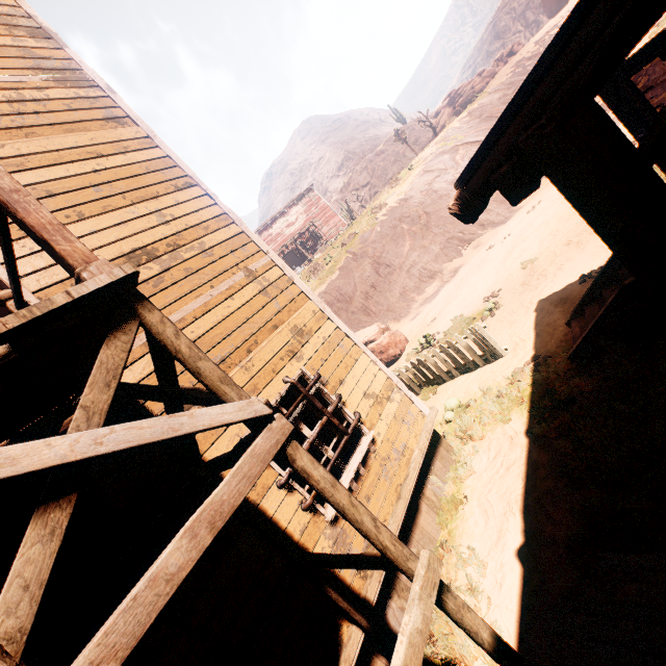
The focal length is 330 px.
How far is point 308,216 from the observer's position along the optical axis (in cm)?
3800

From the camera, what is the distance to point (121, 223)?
450 centimetres

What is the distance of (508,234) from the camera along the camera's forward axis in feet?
49.9

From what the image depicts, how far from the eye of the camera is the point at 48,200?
411 cm

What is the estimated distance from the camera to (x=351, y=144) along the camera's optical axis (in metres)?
63.8

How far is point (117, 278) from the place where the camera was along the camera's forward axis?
2025 mm

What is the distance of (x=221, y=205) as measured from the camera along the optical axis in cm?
564

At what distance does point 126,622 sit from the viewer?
1421mm

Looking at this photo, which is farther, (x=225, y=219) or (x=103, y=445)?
(x=225, y=219)

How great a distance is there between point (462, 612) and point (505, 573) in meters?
2.12

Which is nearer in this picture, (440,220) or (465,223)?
(465,223)

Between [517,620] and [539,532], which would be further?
[539,532]

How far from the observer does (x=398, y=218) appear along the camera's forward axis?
21891 mm

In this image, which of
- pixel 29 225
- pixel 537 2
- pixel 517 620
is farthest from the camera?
pixel 537 2

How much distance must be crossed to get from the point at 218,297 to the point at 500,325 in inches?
294

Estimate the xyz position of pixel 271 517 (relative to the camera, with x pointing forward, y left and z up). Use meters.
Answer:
(3.81, 0.71, -2.11)

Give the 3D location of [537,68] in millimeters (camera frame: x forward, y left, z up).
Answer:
(1639, -1006, 1303)

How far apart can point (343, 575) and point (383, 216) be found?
72.5 feet

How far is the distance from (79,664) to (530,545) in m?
4.49

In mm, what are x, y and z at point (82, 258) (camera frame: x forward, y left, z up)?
(2064, 1552, 461)

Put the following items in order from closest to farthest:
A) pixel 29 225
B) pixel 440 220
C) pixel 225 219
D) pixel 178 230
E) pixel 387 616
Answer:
1. pixel 29 225
2. pixel 387 616
3. pixel 178 230
4. pixel 225 219
5. pixel 440 220

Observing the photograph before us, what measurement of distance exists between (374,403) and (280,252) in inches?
1232

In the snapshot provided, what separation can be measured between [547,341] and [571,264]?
297cm
